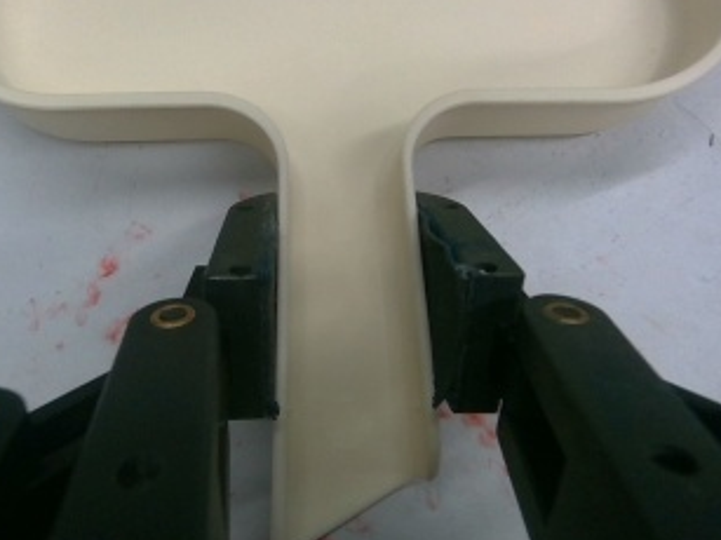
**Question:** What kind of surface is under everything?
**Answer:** A whitish surface with red smudges

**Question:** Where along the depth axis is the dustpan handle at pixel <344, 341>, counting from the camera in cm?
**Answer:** approx. 9.7 centimeters

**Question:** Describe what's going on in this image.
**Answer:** A black two-fingered gripper is positioned around the narrow, channel-like part of a cream-coloured plastic object with raised edges.

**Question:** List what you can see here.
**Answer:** A cream plastic piece with a raised rim, two black gripper fingers, and a whitish surface with red marks.

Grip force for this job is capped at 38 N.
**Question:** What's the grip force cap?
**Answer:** 38 N

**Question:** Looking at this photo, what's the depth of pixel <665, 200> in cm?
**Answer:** approx. 12.2 centimeters

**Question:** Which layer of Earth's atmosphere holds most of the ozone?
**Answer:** The stratosphere

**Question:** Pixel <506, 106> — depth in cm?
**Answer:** approx. 9.6 centimeters

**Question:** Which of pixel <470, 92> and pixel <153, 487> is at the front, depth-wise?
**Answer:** pixel <153, 487>

